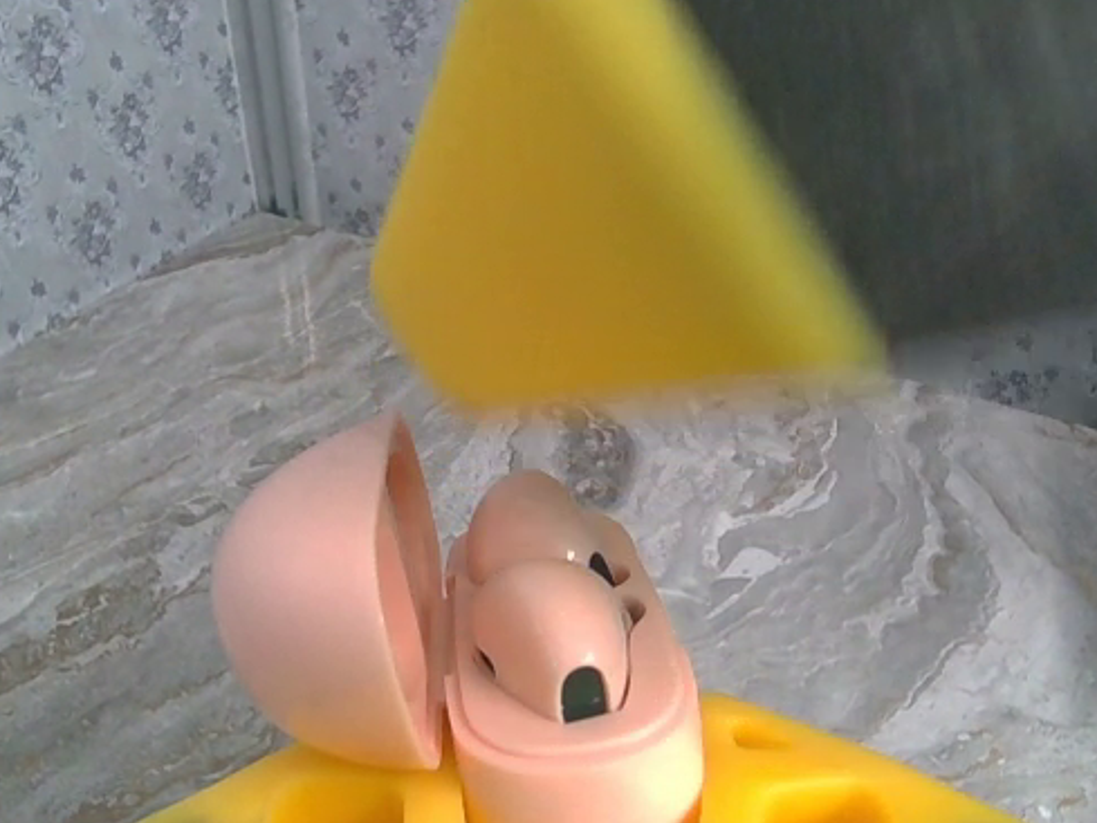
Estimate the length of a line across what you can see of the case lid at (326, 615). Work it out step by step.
Actual size ≈ 2.5 cm
Edges: (326, 440), (326, 752)
Size in pixels = 752 - 440 = 312 px
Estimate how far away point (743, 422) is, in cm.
57.4
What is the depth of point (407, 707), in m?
0.063
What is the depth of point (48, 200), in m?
0.613
